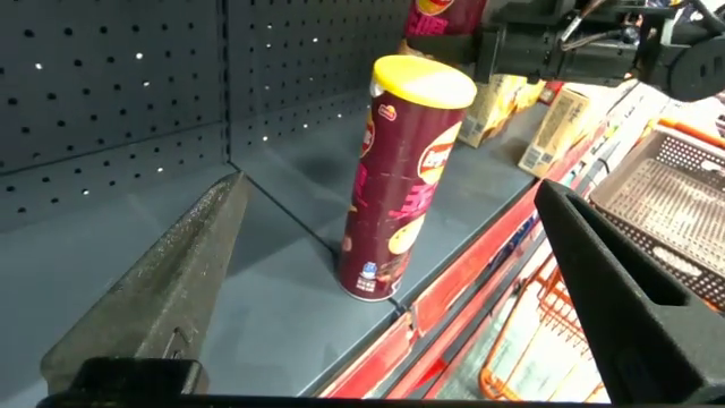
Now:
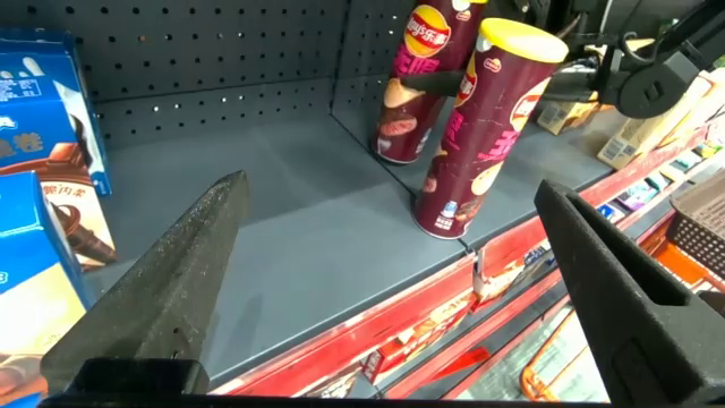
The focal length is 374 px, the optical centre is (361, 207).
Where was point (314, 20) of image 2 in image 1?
[185, 62]
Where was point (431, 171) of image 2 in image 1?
[346, 228]
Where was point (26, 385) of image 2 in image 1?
out of view
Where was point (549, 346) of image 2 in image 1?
[502, 339]
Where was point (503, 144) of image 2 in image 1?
[416, 199]
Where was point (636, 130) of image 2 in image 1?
[550, 138]
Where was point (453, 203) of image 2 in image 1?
[372, 264]
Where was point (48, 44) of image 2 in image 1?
out of view
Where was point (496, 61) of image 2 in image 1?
[391, 109]
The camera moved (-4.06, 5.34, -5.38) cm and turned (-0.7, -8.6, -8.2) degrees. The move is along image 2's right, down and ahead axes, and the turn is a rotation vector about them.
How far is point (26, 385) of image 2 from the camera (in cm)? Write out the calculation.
Same point in image 1: out of view, so can't triangulate
Depth: about 19.4 cm
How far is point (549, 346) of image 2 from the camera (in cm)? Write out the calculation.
Same point in image 1: (502, 339)
Lens distortion: small
Without the rotation = (502, 339) rotated by (0.7, 8.6, 8.2) degrees = (547, 367)
Disparity in y = 367 - 346 = 21 px
Pixels from centre = 367 - 207 = 160 px
Depth = (focal length * move down - pixels from centre * move ahead) / disparity = (374 * 5.34 - 160 * (-5.38)) / 21 = (1997.16 - (-860.8)) / 21 = 2857.96 / 21 = 136.1 cm
